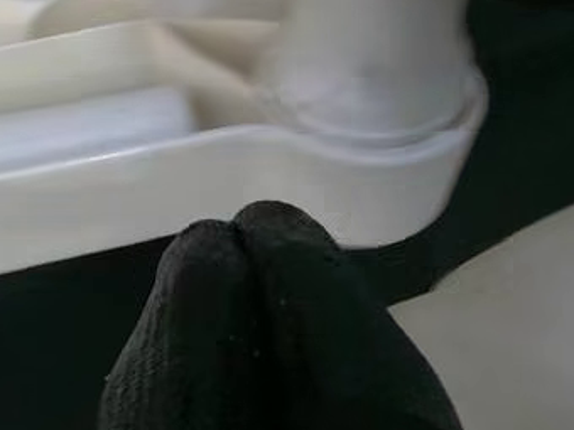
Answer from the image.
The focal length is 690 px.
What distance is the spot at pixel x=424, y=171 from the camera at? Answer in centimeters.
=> Roughly 18.2 centimeters
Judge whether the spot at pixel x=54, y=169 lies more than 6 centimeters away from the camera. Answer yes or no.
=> Yes
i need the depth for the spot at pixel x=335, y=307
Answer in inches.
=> Roughly 2.9 inches
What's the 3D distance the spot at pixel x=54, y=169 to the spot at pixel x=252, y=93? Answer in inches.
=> Roughly 2.0 inches
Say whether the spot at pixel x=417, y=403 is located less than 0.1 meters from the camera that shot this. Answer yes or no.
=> Yes
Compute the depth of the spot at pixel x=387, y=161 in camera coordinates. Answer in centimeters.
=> Roughly 17.6 centimeters
